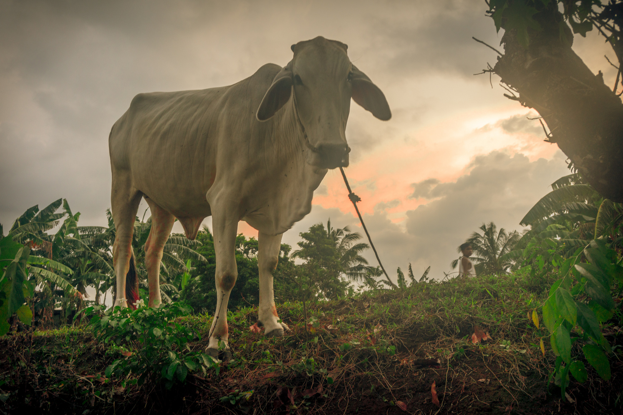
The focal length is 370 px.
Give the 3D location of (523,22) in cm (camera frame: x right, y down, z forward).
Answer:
(122, -107, 213)

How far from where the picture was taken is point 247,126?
3742 mm

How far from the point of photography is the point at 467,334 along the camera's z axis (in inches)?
124

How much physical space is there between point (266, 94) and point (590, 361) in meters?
2.77

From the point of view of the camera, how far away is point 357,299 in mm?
4676

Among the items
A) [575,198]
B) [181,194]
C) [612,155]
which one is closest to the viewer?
[612,155]

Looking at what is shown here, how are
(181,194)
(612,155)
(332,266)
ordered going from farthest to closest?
(332,266) > (181,194) > (612,155)

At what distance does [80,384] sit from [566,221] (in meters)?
14.5

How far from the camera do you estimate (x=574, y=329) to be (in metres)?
2.63

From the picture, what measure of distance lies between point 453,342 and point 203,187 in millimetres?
2951

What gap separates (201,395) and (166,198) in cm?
266

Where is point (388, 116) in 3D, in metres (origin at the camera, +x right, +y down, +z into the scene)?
(0.75, -0.88, 3.57)

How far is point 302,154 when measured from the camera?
343 cm

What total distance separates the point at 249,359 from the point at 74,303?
19.3 meters

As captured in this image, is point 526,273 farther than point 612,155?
Yes

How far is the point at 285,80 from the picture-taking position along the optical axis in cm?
320

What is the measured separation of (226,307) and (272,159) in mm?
1468

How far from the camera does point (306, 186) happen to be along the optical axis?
11.0 ft

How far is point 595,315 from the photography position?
1.83m

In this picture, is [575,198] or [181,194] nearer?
[181,194]

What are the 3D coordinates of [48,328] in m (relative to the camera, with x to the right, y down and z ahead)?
(-4.46, 2.06, 6.27)

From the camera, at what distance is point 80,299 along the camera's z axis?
65.8ft

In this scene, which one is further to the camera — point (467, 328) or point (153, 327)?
point (467, 328)
